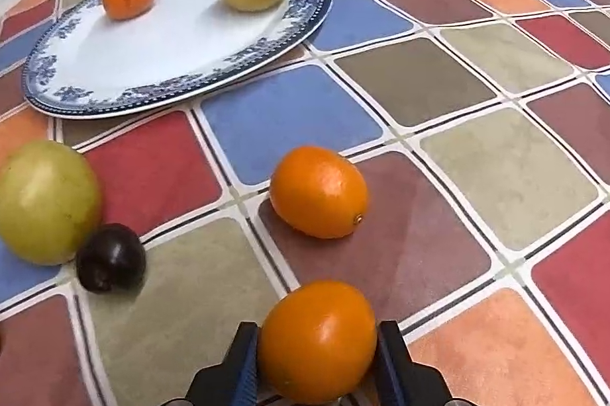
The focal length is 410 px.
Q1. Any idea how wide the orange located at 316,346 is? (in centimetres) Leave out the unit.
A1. 3.2

